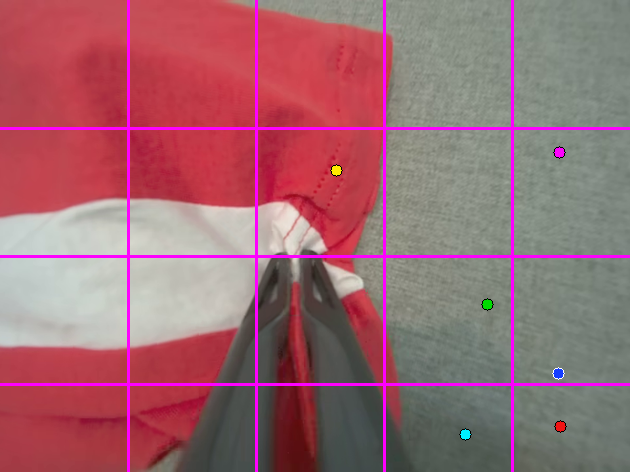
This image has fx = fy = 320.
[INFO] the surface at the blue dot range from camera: 9 centimetres
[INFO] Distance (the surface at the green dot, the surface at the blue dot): 2 centimetres
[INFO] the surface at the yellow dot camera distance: 10 centimetres
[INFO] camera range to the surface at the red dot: 8 centimetres
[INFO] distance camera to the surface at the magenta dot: 10 centimetres
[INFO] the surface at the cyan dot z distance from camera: 8 centimetres
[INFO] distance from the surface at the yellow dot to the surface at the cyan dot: 8 centimetres
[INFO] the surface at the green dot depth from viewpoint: 9 centimetres
